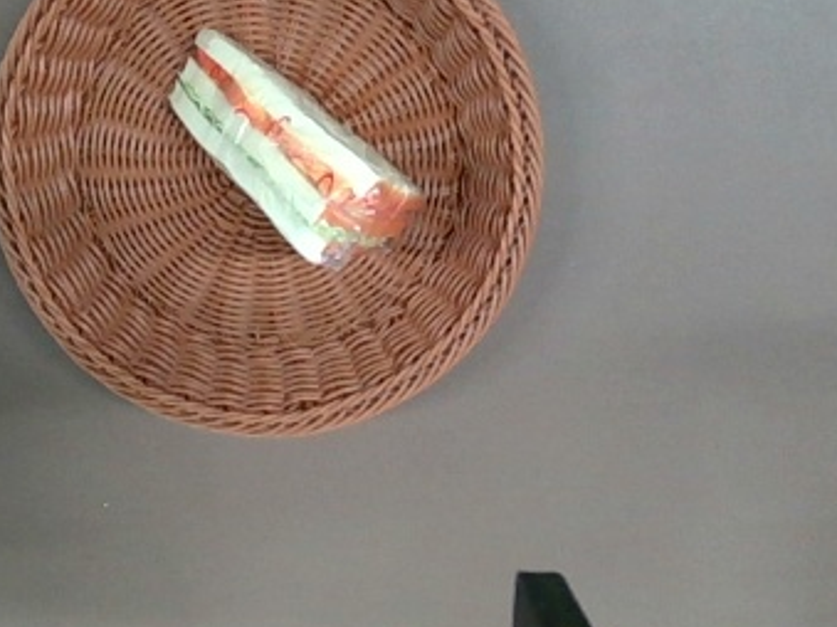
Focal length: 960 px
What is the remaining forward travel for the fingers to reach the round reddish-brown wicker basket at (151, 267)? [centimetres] 40.2 cm
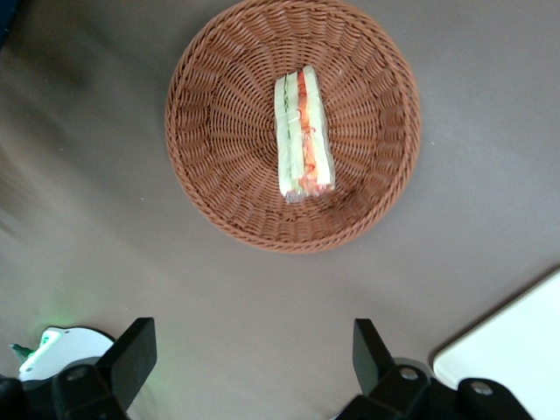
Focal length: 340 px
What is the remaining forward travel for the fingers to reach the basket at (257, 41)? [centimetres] 26.9 cm
